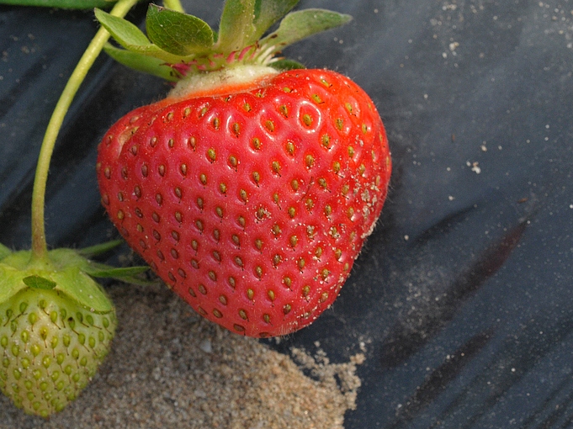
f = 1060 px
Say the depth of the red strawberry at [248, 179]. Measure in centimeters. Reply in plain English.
I'd say 13.8 cm.
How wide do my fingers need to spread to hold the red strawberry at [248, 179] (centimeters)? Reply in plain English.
It's about 3.9 cm across.
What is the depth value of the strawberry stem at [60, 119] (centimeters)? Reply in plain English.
15.1 cm from the camera.
